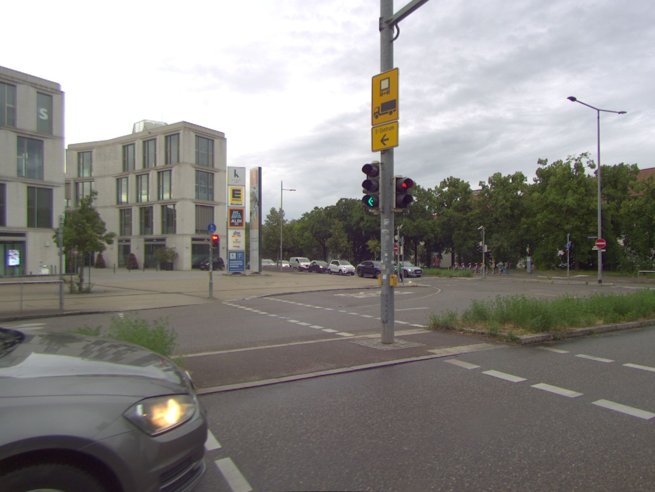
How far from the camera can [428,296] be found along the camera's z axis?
16.9 m

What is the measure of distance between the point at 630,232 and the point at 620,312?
47423 millimetres

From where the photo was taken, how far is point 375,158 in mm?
7371

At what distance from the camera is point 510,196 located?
168ft

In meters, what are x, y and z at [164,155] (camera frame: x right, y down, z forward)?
(-19.47, -10.38, 48.05)

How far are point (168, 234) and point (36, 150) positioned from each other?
14.7 m

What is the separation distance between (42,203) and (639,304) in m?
41.7

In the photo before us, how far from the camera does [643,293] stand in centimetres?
1109

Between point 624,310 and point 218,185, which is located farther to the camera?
point 218,185

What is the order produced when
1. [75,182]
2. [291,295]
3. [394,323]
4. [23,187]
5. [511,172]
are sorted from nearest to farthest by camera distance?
[394,323] < [291,295] < [23,187] < [511,172] < [75,182]

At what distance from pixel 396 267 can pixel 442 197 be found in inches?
1637

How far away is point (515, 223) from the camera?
52.3 m

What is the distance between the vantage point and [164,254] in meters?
45.4

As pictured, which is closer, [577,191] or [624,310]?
[624,310]

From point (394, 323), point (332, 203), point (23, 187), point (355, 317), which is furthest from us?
point (332, 203)

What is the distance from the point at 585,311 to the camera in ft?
31.6

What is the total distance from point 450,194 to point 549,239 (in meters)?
22.9

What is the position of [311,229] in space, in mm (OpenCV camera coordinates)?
(-2776, -2719, 71792)

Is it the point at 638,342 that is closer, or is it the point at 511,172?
the point at 638,342

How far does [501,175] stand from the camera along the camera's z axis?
173 feet

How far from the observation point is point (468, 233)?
2206 inches

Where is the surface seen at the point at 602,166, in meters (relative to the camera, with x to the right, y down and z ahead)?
(34.23, -9.53, 50.34)

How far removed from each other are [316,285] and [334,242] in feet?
114
